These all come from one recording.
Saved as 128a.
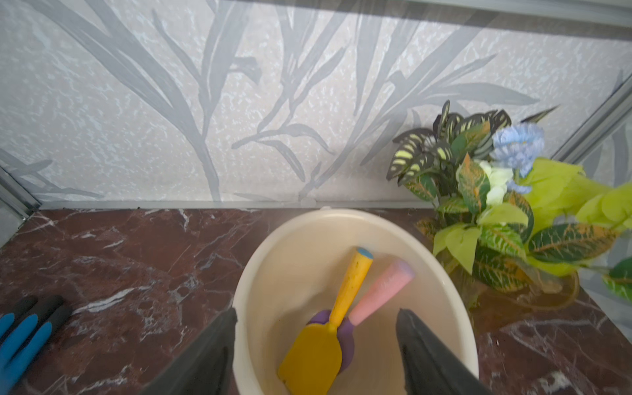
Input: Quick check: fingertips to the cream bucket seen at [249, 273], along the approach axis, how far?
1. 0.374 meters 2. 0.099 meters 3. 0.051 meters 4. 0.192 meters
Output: 2. 0.099 meters
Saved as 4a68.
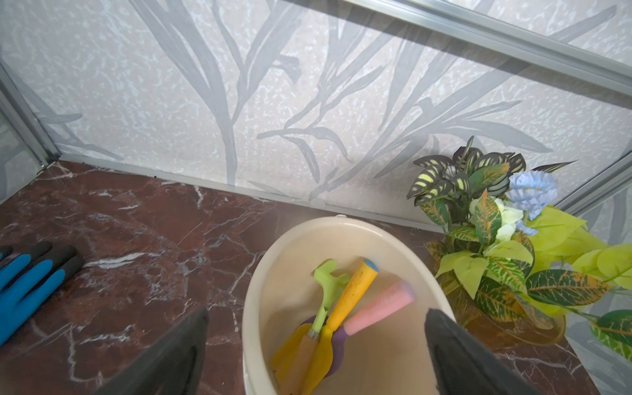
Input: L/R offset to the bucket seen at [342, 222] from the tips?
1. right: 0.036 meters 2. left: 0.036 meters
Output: 1. right: 0.036 meters
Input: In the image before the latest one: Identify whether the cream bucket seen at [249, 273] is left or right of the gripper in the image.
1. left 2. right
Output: 1. left
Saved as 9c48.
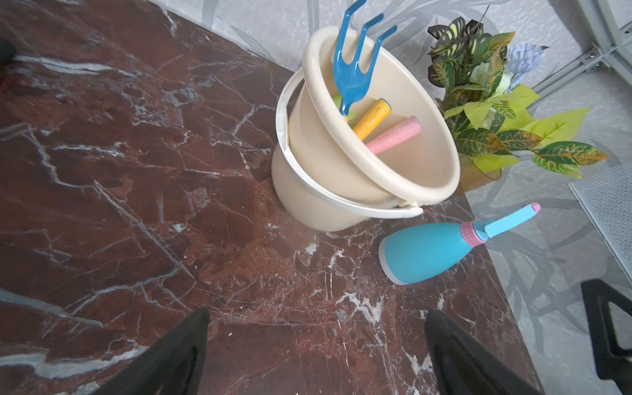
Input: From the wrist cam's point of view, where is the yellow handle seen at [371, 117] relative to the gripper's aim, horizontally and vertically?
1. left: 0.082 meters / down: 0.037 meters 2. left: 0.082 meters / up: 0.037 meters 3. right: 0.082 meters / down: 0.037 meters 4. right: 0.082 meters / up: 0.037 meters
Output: 4. right: 0.082 meters / up: 0.037 meters
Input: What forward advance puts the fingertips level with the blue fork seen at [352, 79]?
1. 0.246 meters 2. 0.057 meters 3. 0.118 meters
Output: 1. 0.246 meters
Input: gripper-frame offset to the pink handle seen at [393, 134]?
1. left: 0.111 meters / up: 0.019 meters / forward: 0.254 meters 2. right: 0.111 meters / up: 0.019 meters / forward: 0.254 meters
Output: 2. right: 0.111 meters / up: 0.019 meters / forward: 0.254 meters
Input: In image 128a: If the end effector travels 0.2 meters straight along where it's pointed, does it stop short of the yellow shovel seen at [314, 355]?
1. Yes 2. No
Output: 2. No
